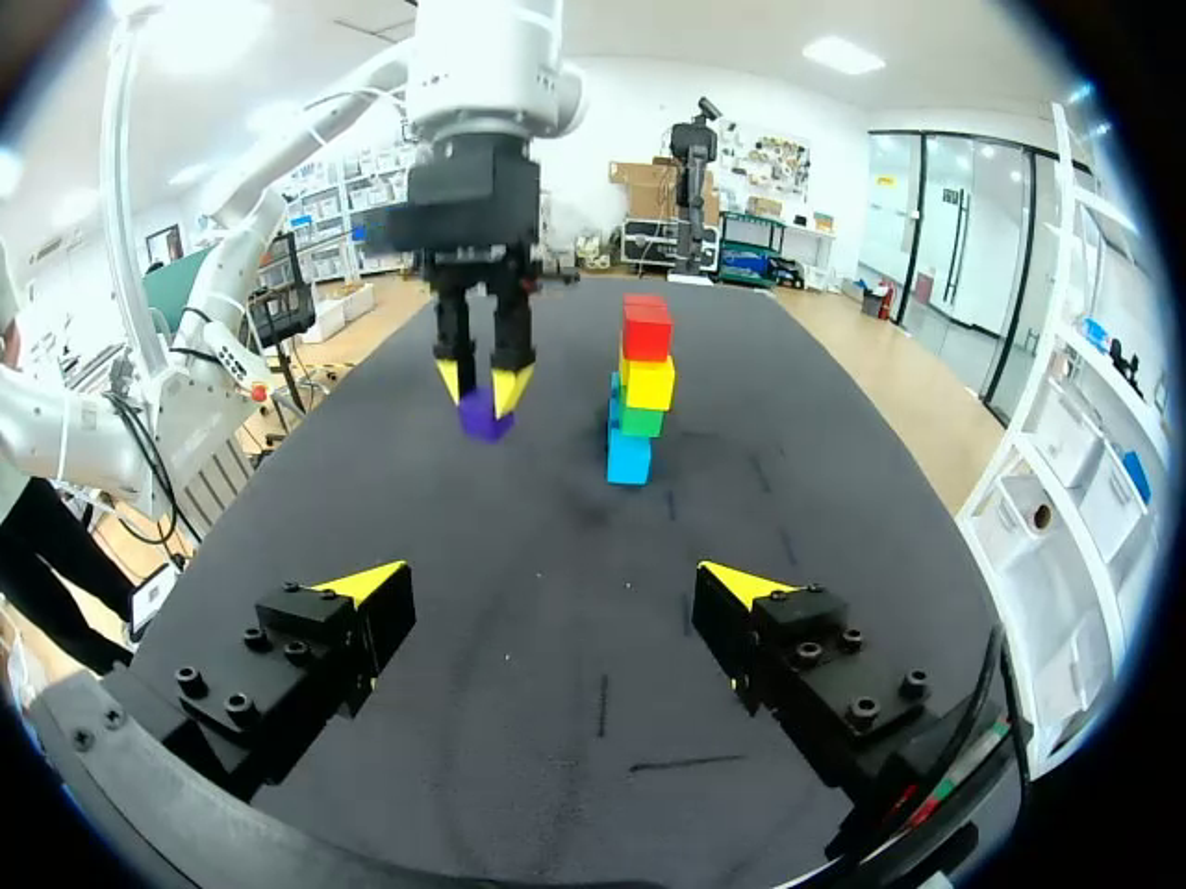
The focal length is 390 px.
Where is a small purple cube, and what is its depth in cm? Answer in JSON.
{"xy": [475, 408], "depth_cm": 28.1}
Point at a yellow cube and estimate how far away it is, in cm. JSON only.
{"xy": [649, 380], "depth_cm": 25.7}
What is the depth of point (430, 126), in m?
0.164
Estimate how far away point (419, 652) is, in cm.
18.2
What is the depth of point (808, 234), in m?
3.781
